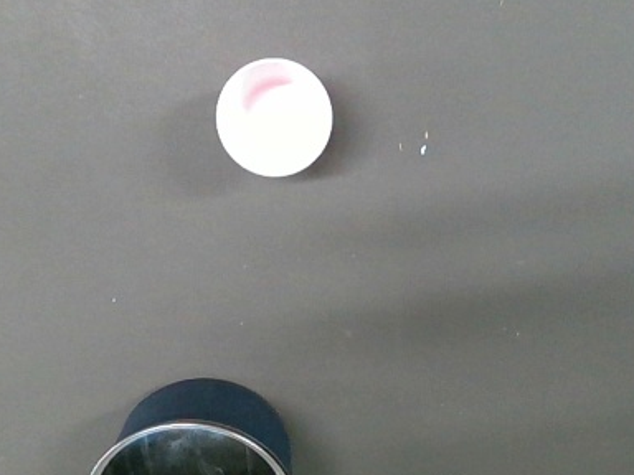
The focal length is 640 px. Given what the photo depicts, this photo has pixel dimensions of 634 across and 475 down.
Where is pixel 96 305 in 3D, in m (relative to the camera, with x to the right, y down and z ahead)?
(-0.189, 0.059, 0.538)

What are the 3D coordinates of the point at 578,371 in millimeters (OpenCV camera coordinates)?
(233, 121, 574)

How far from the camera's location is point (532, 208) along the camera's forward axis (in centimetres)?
53.3

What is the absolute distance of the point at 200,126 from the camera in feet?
1.656

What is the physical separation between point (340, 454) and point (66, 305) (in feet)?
0.923

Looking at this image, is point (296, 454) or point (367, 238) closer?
point (367, 238)

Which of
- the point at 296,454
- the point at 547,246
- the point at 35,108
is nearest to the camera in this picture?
the point at 35,108

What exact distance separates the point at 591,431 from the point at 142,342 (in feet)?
1.372

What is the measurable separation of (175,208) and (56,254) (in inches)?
4.30

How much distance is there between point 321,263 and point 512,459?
266 millimetres

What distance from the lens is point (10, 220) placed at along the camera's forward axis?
1.692 feet

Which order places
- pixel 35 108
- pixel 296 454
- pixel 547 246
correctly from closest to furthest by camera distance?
pixel 35 108, pixel 547 246, pixel 296 454

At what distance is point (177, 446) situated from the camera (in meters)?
0.518

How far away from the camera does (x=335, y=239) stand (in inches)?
20.97

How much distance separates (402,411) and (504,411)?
0.094 meters

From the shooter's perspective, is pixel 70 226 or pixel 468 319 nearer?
pixel 70 226

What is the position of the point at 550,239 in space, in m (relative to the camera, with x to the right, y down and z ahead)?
(0.193, 0.003, 0.541)

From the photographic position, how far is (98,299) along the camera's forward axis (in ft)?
1.760

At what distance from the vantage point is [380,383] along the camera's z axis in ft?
1.865

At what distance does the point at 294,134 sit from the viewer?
0.458 meters

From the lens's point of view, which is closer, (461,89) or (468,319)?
(461,89)

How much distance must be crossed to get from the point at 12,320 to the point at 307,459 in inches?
11.55

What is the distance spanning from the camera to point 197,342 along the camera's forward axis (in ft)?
1.807
